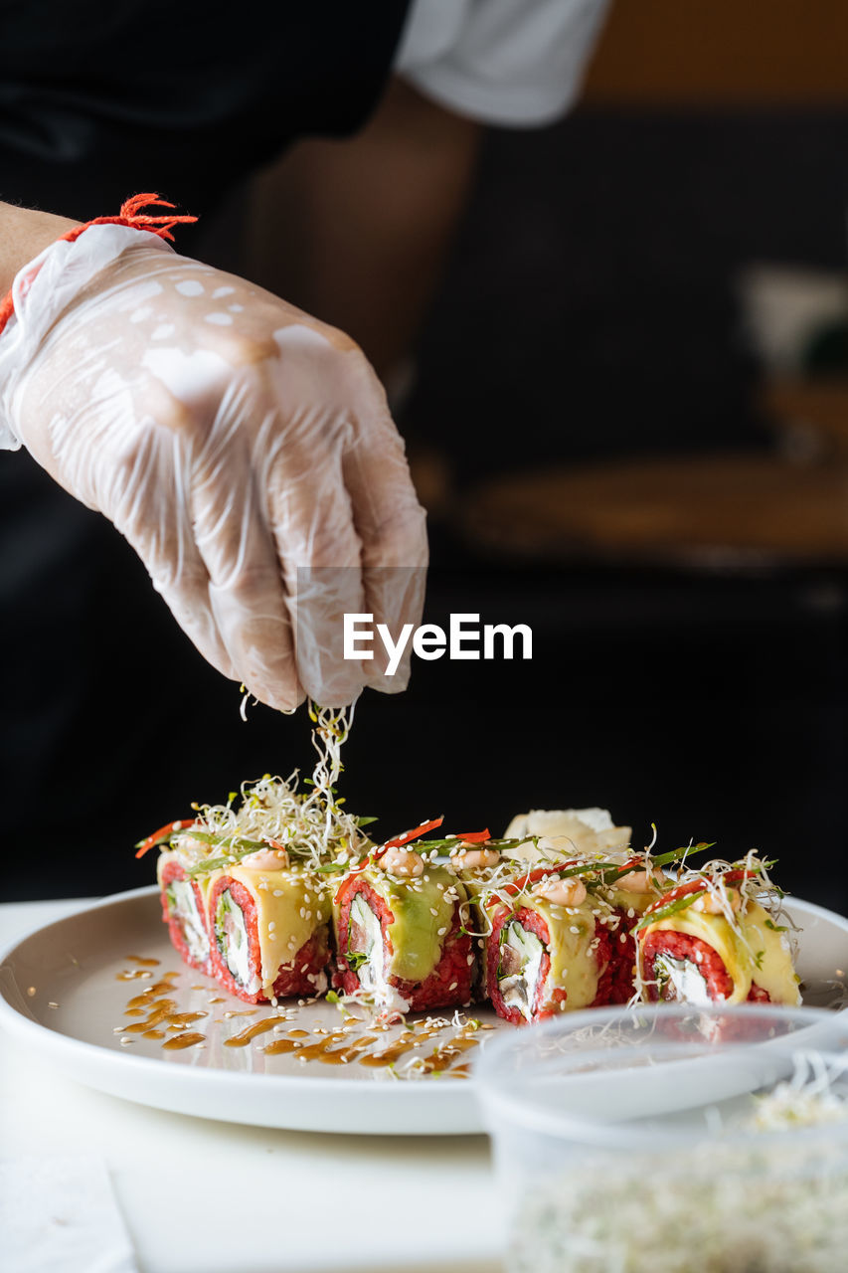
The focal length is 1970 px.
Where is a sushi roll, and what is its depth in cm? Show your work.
Pixel: (403, 931)
Edges: (385, 844), (421, 1009)
Apparent size = sqrt((421 - 385)^2 + (1009 - 844)^2) = 169 px
Real size: about 4.5 cm
Distance from the camera = focal length * real size / apparent size = 1970 * 4.5 / 169 = 52.5 cm
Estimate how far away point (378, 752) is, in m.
0.556
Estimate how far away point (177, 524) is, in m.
0.455
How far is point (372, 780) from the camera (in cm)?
56.3
